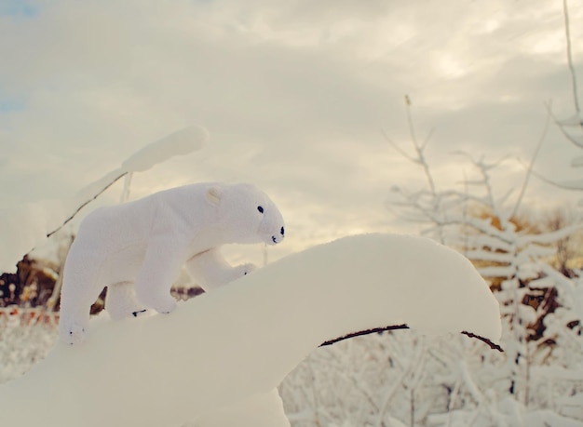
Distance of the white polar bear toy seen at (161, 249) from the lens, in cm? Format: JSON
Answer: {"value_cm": 69.2}
